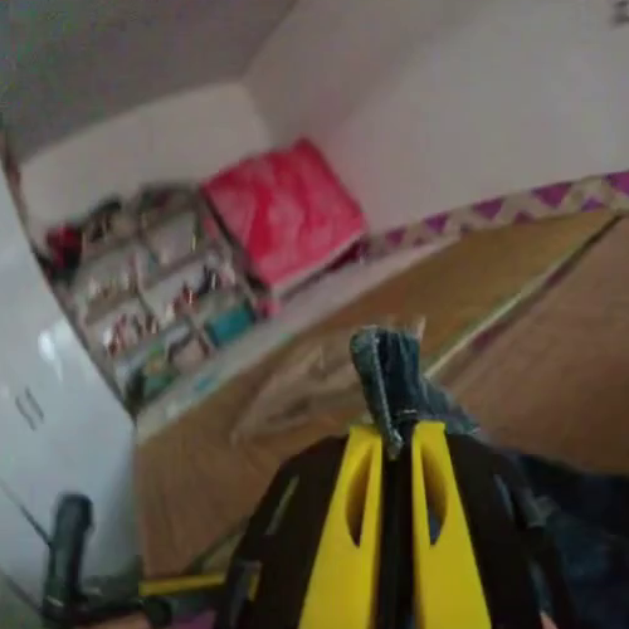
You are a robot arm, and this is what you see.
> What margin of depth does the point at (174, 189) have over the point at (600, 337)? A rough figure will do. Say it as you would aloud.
Nine feet.
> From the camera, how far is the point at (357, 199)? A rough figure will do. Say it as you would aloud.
Eleven feet.
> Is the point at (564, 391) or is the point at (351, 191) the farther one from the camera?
The point at (351, 191).
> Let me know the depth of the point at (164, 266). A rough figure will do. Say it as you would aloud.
Eleven feet.
